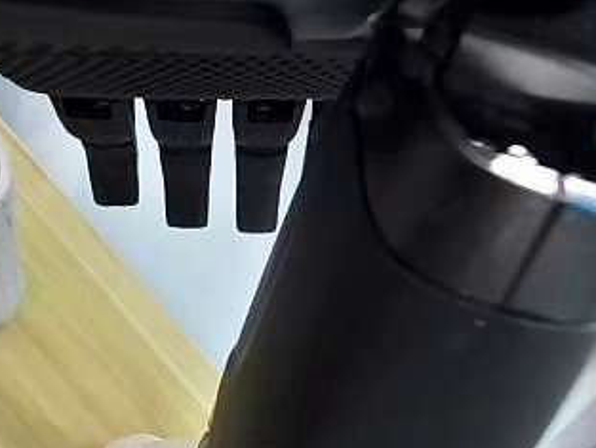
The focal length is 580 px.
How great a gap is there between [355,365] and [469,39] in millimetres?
36

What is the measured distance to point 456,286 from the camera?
59 mm

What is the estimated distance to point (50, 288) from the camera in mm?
309

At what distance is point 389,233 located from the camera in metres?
0.060

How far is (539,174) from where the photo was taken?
0.055 m

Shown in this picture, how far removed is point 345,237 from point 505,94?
0.069 feet

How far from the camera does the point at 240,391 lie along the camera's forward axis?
8.0 centimetres

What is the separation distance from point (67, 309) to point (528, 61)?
30.1cm

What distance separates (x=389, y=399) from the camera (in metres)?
0.067

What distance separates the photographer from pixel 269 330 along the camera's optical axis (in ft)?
0.241

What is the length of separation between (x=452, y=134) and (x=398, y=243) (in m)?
0.012

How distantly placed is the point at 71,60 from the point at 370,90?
0.136 ft

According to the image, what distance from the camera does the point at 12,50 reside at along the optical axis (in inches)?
2.61

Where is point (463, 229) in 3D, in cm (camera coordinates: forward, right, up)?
(5.7, 1.6, -0.1)

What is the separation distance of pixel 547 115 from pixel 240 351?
4.9 cm

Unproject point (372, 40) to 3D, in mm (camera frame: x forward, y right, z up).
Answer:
(62, 8, 19)

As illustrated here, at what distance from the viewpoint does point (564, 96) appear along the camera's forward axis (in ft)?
0.191

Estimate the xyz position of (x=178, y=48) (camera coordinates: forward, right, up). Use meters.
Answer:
(0.061, -0.013, 0.019)
